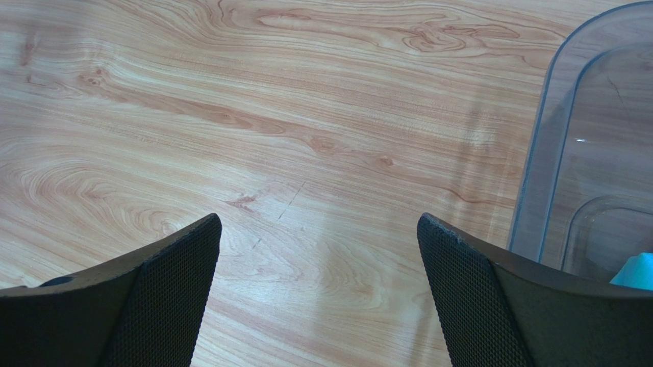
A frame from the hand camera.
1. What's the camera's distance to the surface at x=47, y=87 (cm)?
31 centimeters or so.
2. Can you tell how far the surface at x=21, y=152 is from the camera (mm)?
The surface at x=21, y=152 sits about 299 millimeters away.
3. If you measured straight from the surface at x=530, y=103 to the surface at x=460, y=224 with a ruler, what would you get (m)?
Best guess: 0.10 meters.
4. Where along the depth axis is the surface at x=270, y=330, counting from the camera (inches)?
I'd estimate 9 inches.
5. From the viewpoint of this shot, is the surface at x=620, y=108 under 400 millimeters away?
Yes
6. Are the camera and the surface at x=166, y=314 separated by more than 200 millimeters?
No
